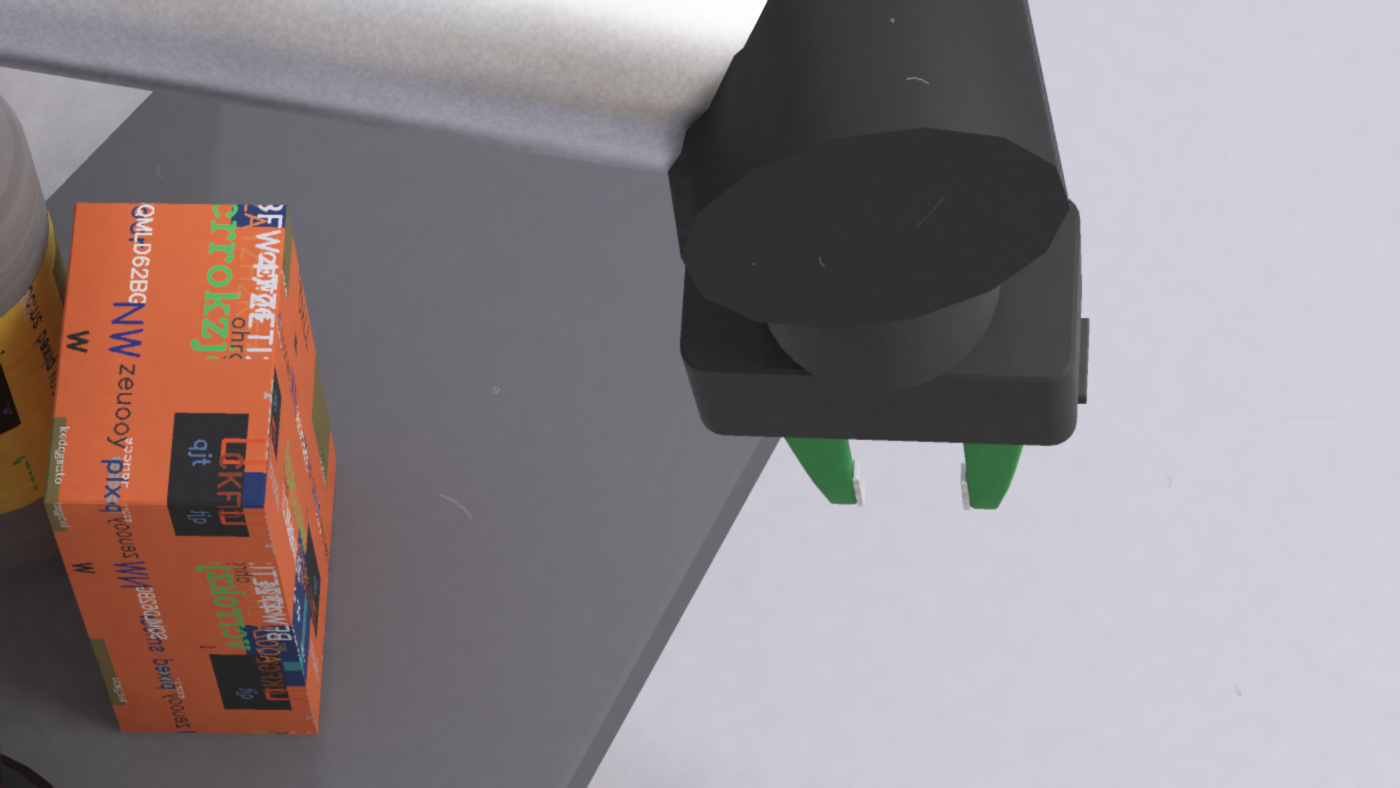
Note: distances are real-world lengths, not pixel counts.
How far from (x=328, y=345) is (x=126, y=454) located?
209 millimetres

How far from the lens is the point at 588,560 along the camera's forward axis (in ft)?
4.368

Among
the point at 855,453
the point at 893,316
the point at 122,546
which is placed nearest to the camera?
the point at 893,316

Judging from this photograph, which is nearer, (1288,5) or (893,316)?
(893,316)

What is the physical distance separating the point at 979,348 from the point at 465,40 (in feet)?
0.657

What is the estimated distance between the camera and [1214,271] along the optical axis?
7.046 ft

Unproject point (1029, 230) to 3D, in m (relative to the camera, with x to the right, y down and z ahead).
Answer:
(0.064, -0.032, 0.806)

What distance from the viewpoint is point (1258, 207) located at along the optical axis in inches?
85.23

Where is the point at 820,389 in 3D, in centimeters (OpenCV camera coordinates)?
(2.7, -0.1, 94.4)

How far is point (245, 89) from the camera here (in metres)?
0.777

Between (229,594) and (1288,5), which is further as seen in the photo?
(1288,5)

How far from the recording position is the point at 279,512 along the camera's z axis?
119.6 centimetres

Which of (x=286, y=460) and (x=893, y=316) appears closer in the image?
(x=893, y=316)

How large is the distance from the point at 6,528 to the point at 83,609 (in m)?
0.093

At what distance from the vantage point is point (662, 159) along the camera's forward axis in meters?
0.799

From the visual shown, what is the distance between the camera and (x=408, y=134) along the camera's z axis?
1.406 metres

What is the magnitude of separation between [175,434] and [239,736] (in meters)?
0.166

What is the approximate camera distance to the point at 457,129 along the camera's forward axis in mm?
790

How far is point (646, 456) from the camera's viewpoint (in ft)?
4.424

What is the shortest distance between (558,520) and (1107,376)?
82.3cm

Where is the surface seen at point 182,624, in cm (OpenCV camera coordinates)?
(-15.3, 6.8, 123.1)

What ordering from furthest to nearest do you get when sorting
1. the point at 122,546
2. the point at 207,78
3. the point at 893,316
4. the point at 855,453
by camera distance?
the point at 855,453, the point at 122,546, the point at 893,316, the point at 207,78

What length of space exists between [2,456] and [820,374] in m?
0.415
